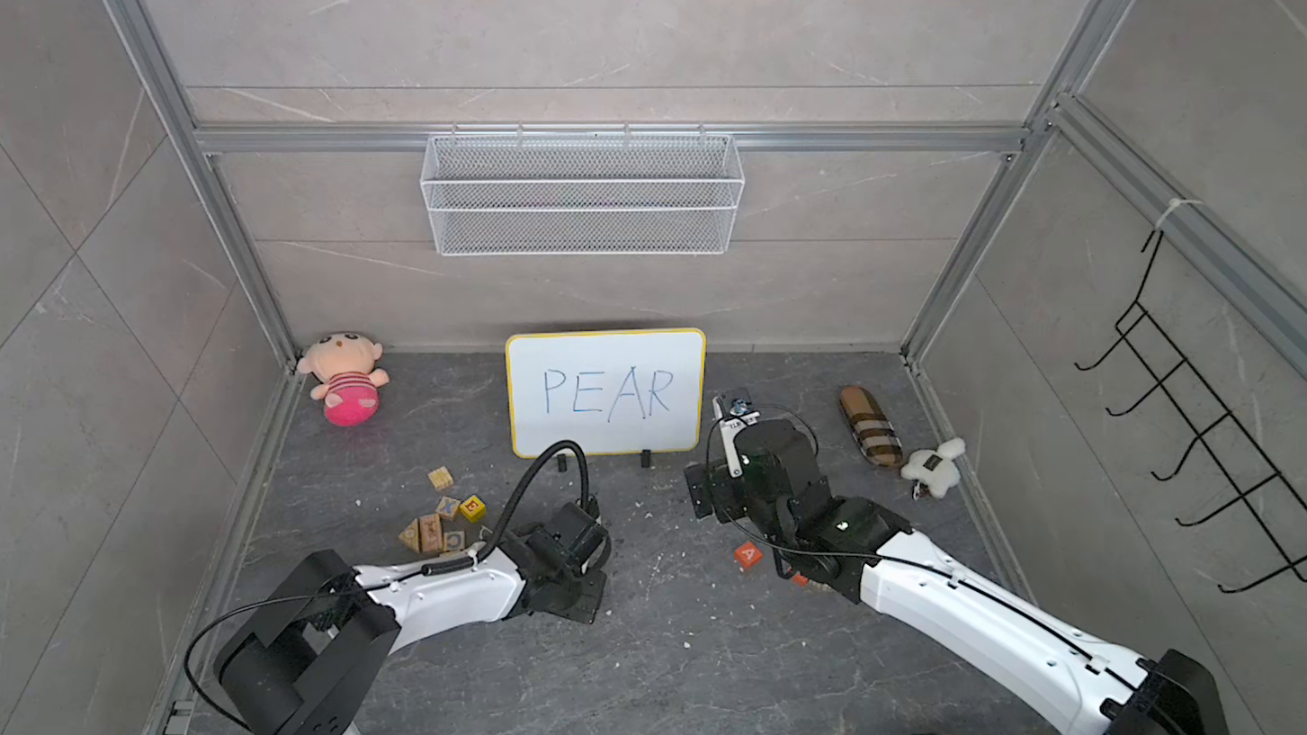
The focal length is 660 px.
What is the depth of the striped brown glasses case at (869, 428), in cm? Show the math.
Actual size ~ 16.7 cm
Edges: (844, 386), (894, 469)
Size in the image = sqrt((894 - 844)**2 + (469 - 386)**2) = 97 px
Distance from the camera = focal length * actual size / size in the image = 660 * 16.7 / 97 = 113.6 cm
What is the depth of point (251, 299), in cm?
113.4
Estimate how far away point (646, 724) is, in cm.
82.3
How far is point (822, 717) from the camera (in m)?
0.828
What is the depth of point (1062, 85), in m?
0.875
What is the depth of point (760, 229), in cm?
106.6
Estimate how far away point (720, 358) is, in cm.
124.0
